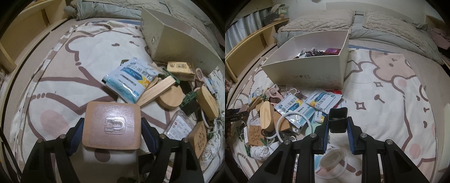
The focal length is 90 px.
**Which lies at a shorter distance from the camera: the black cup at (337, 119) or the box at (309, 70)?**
The black cup

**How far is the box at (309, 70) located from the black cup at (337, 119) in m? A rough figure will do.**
0.17 m

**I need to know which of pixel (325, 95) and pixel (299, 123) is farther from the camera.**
Pixel (325, 95)

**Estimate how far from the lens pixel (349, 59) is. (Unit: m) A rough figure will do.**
0.35 m

